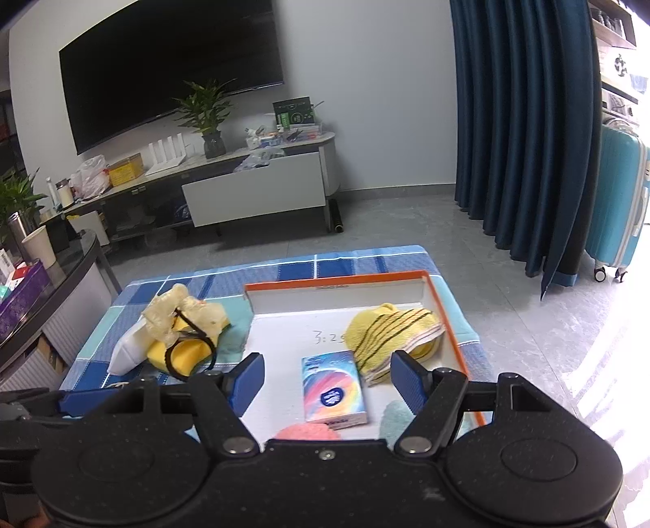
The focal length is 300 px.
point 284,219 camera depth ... 1.63 m
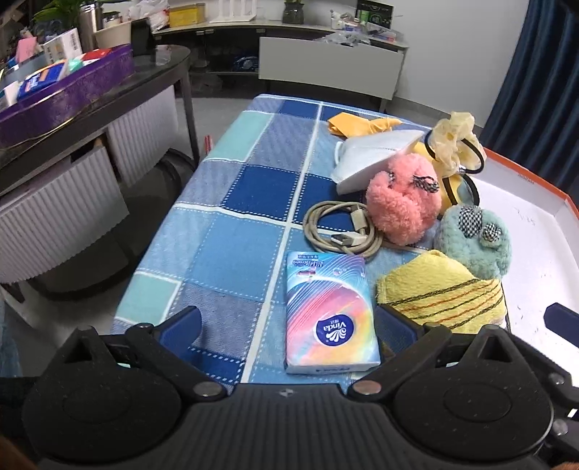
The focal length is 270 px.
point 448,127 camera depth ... 0.19 m
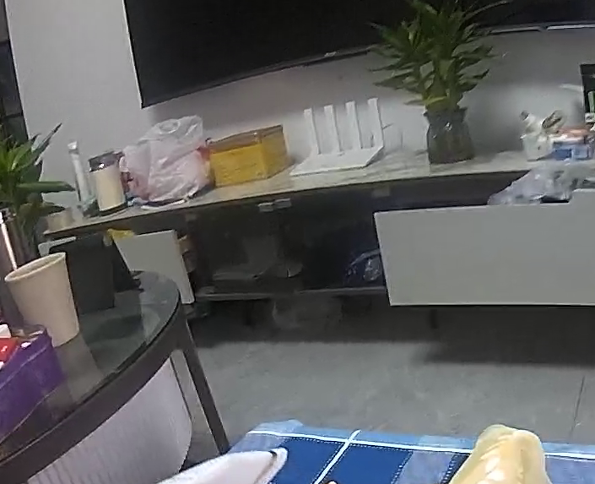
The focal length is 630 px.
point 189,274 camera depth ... 1.75 m
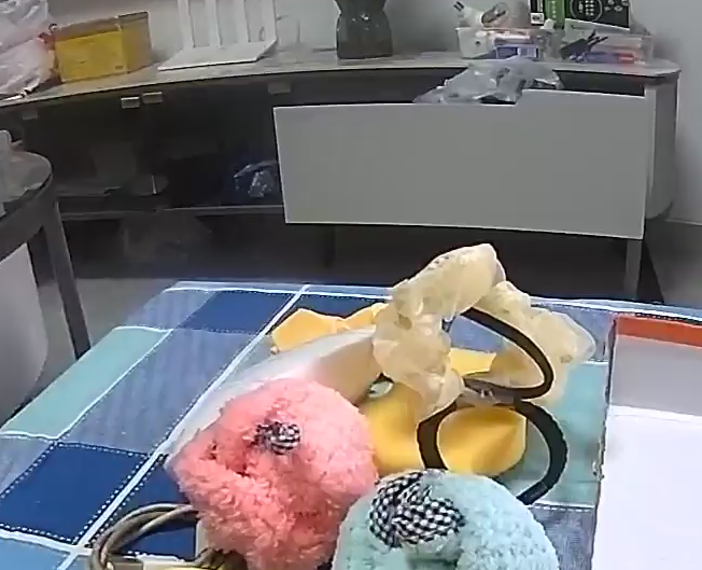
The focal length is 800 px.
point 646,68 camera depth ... 1.31 m
